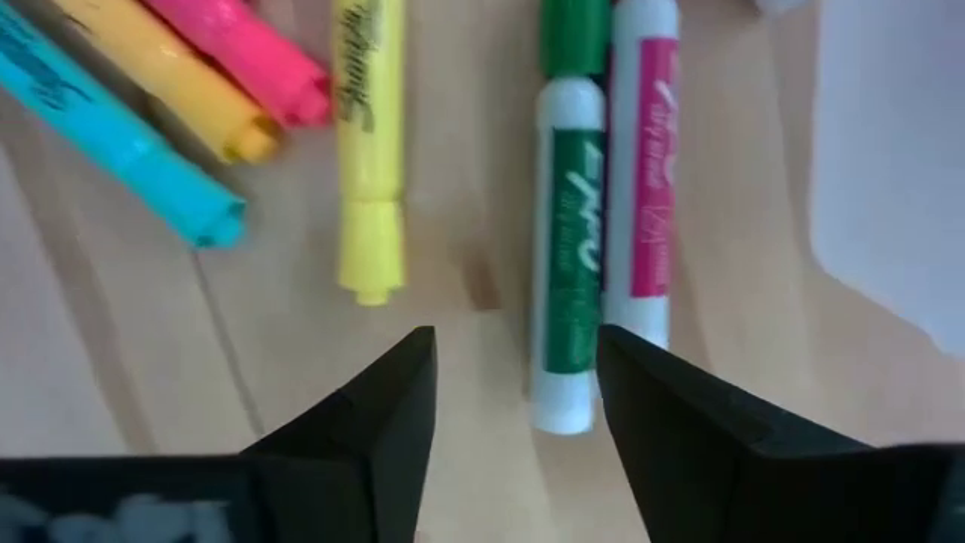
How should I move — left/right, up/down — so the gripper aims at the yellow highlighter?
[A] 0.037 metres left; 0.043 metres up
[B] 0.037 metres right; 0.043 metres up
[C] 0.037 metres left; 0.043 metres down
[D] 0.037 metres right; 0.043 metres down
A
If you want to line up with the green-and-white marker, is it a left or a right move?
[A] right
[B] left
A
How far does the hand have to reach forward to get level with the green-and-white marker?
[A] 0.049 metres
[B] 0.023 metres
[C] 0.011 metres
B
